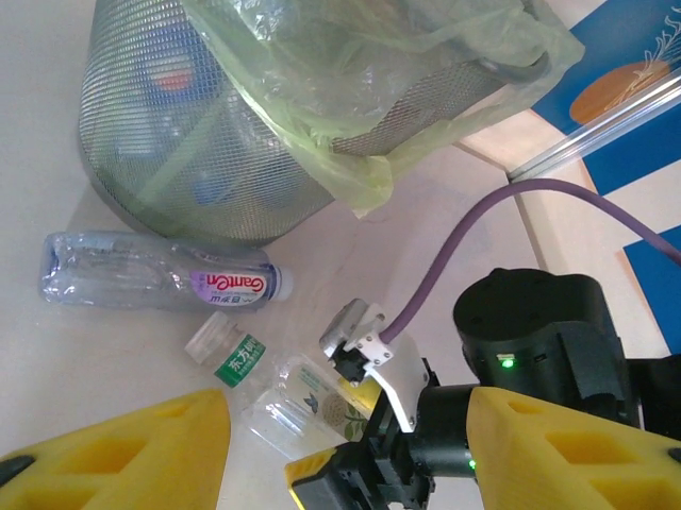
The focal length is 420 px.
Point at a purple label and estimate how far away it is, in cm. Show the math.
Position in the image: (231, 287)
Endpoints: (193, 287), (265, 291)
Apparent size = √((265 - 193)² + (291 - 287)²) = 72 px
Real size ≈ 5.7 cm
Distance from the camera = focal length × real size / apparent size = 420 × 5.7 / 72 = 33.2 cm
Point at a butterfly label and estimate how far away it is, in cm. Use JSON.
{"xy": [285, 402], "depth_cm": 31.4}
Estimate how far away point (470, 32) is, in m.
0.159
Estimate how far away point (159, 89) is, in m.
0.222
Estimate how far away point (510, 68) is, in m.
0.195
